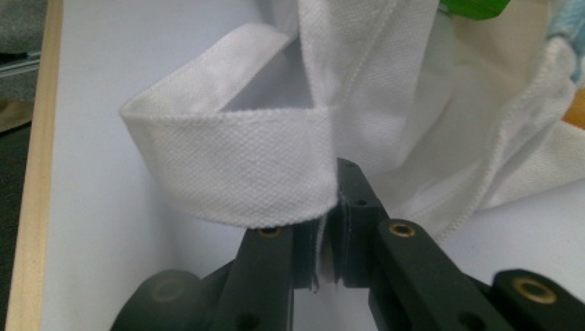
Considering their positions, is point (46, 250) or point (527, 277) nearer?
point (527, 277)

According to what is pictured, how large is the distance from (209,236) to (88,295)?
0.050m

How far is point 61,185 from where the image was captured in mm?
137

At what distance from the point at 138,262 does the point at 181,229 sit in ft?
0.067

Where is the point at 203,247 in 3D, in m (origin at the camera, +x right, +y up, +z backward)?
(-0.037, -0.034, -0.125)

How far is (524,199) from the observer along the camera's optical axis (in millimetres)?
120

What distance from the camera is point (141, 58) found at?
6.86 inches

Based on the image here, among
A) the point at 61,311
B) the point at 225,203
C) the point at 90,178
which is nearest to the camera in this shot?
the point at 225,203

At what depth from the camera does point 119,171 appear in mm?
140

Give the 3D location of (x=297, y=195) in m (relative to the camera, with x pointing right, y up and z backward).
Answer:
(0.001, -0.007, -0.075)

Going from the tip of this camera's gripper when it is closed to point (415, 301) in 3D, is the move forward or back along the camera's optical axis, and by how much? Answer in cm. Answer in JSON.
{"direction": "back", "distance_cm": 6.1}

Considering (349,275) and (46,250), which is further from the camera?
(46,250)

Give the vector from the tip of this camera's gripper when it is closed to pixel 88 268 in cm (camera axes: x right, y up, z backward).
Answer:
(-9.1, -3.5, -0.8)

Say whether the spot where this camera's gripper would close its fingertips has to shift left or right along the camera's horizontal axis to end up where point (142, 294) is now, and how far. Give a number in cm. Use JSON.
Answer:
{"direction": "left", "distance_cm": 3.6}

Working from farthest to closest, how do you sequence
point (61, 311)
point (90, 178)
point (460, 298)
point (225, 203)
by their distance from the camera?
1. point (90, 178)
2. point (61, 311)
3. point (225, 203)
4. point (460, 298)

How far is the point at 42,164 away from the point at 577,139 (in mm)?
235

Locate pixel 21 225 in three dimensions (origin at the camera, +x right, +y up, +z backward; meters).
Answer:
(-0.118, -0.026, -0.130)

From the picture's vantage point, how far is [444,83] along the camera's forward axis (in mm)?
154

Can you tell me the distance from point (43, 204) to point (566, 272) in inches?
8.68

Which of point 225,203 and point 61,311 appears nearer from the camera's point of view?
point 225,203

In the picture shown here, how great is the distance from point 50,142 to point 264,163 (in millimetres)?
139

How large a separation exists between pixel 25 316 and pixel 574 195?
0.219 m

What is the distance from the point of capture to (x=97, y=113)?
156mm

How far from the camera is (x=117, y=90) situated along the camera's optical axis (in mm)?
163

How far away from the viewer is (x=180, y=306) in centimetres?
5.2

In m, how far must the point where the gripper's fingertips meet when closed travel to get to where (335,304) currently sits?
0.048

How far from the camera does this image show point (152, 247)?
4.90 inches
